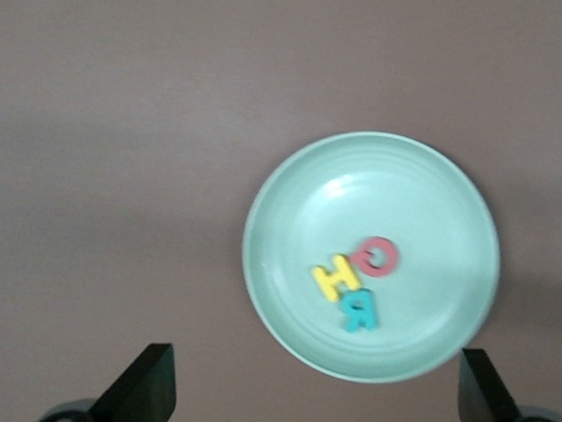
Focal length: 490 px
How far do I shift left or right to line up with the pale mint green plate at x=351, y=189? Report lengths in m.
right by 0.012 metres
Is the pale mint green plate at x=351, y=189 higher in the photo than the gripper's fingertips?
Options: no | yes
yes
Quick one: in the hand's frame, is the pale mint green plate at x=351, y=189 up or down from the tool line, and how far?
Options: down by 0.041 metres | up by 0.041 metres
up by 0.041 metres
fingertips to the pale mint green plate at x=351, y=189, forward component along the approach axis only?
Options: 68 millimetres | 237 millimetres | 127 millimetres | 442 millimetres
237 millimetres
